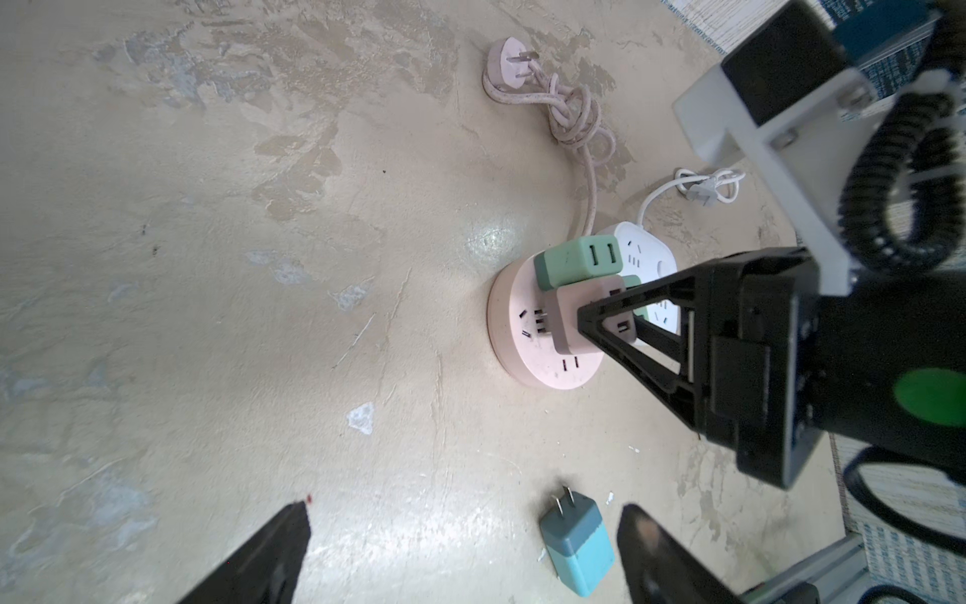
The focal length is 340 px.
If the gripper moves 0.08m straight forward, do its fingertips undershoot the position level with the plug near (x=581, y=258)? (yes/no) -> yes
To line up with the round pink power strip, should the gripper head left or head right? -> right
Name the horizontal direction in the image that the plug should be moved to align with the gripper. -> left
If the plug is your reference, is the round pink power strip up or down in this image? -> down
